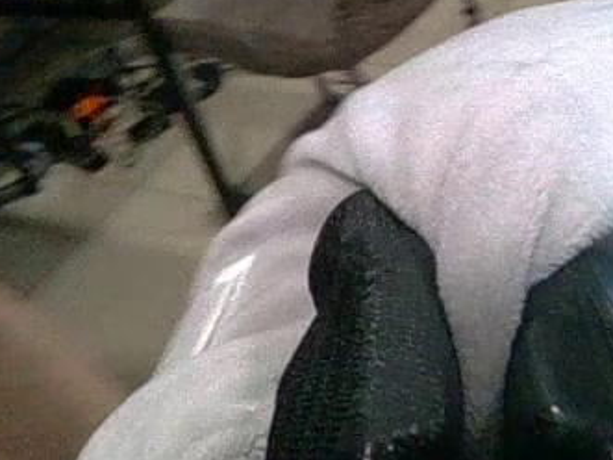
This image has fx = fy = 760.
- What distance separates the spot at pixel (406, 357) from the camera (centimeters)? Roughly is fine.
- 6 centimetres
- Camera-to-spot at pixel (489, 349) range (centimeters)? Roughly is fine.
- 7 centimetres
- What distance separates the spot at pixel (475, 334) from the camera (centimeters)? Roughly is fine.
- 7 centimetres
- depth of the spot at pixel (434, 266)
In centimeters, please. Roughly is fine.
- 7 centimetres
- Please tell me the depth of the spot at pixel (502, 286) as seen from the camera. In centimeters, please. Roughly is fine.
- 7 centimetres
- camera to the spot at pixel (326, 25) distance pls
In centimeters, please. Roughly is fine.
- 104 centimetres
